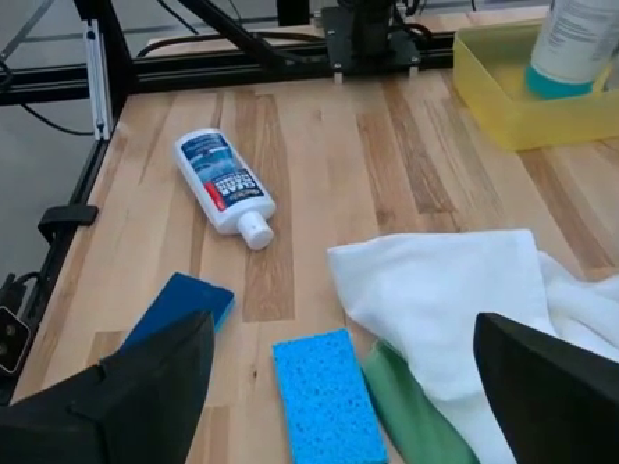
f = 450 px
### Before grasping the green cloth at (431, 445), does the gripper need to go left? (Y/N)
N

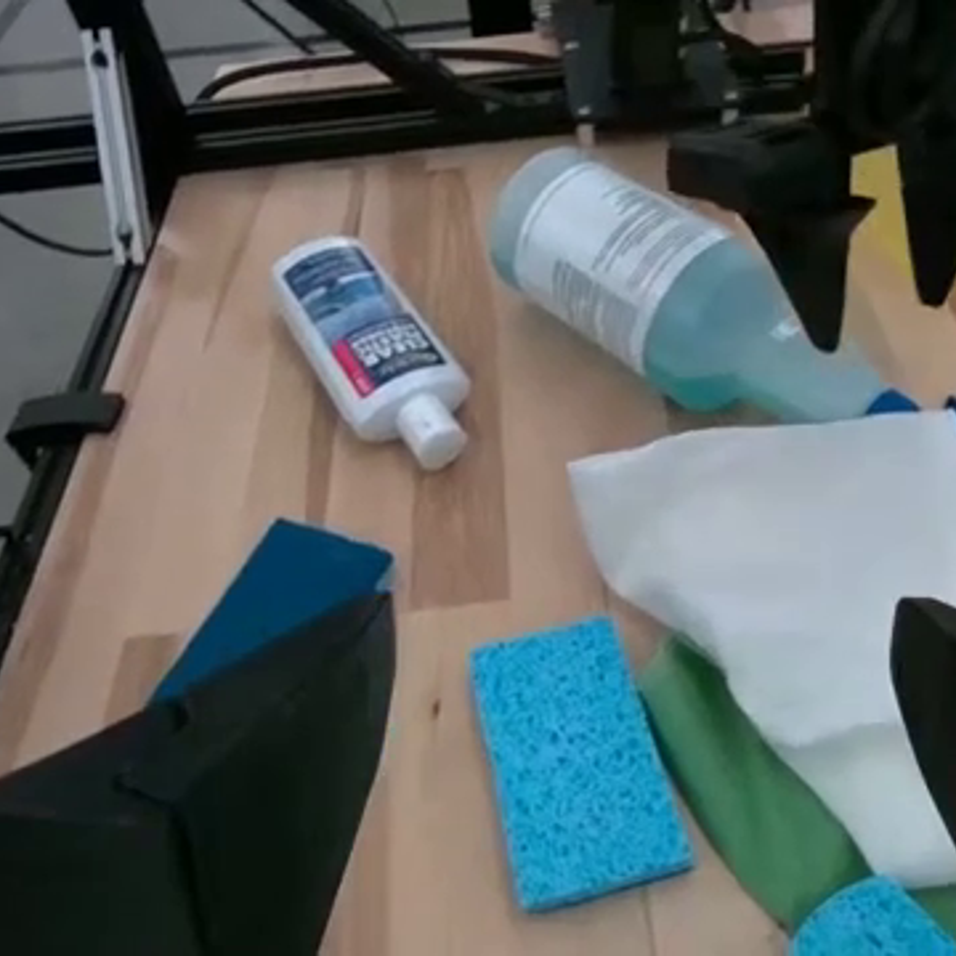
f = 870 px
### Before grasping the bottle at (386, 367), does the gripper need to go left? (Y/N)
Y

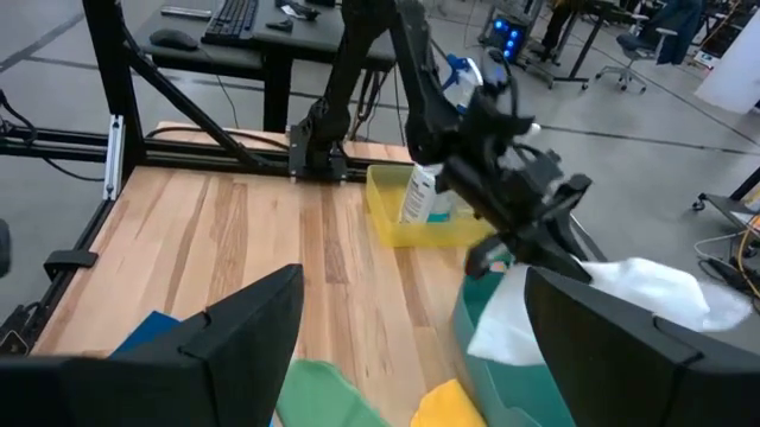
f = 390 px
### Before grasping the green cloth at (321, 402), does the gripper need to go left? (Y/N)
Y

